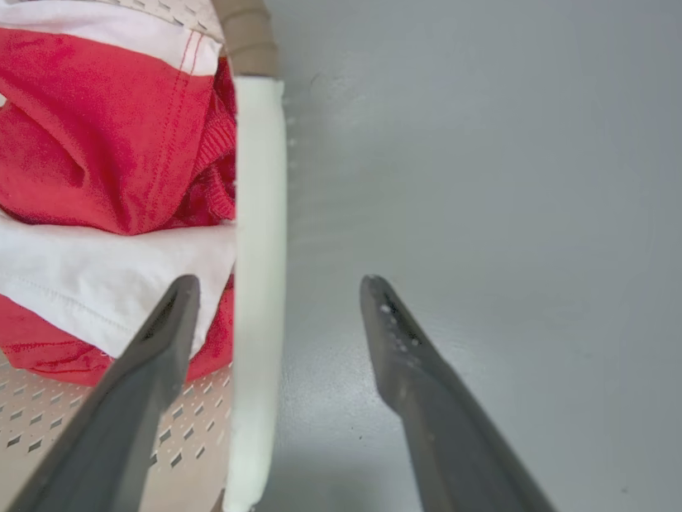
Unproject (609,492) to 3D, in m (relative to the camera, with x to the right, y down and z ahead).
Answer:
(0.182, 0.161, 0.299)

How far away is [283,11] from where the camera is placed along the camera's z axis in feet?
0.773

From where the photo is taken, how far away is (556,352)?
27.7cm

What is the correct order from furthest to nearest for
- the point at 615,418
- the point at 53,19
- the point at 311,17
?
the point at 615,418
the point at 311,17
the point at 53,19

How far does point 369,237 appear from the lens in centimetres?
26.7

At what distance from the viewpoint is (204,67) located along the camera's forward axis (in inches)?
7.95

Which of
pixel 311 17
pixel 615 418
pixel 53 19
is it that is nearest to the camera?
pixel 53 19

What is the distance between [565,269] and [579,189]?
0.048m

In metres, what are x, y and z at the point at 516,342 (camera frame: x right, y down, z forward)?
(0.109, 0.055, 0.276)

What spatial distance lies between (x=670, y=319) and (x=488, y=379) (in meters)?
0.112

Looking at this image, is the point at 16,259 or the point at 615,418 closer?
the point at 16,259

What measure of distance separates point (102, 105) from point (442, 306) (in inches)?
9.13

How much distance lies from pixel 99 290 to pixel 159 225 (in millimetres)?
49

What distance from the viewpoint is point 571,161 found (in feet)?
0.859

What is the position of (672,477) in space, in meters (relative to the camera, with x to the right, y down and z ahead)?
(0.224, 0.150, 0.300)

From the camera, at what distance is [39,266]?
0.191 meters

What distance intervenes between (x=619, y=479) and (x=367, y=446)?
169mm

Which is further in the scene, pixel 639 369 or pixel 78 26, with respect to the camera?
pixel 639 369

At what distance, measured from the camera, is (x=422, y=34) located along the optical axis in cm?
24.3

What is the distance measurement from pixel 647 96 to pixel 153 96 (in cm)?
27.5

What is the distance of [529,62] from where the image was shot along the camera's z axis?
0.249m

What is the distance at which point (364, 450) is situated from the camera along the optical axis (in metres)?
0.297
